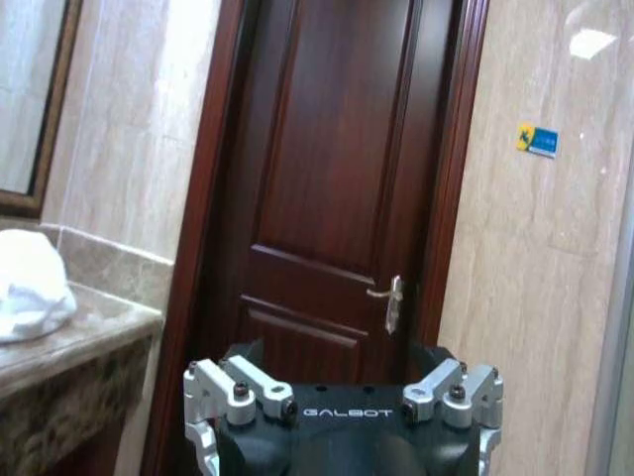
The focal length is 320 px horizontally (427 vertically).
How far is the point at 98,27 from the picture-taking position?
1.03 m

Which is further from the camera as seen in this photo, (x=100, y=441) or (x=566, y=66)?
(x=566, y=66)

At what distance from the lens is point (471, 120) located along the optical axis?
98.9 cm

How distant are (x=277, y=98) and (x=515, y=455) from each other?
112.8cm

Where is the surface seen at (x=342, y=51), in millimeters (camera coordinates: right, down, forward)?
(74, -495, 1123)

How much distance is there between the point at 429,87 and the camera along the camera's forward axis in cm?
111.1

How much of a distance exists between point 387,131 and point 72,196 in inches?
40.67

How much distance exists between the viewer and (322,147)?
1110mm

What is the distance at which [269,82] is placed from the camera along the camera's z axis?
1.12 m

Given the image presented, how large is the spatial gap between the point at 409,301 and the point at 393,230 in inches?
7.33

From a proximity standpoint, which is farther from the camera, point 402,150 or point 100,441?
point 402,150

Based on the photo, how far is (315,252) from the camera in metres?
1.10

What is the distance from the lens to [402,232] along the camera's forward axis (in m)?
1.09

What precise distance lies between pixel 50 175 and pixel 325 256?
2.788 ft

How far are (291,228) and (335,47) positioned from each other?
0.50 m

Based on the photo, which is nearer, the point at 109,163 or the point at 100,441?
the point at 100,441

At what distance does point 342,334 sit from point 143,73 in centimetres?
90.9

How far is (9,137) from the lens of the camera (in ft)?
3.31

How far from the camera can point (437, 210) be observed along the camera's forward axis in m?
0.99

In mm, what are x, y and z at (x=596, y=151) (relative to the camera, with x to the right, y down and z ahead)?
(856, -206, 991)

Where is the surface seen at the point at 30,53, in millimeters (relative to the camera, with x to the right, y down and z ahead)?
(-928, -447, 1024)
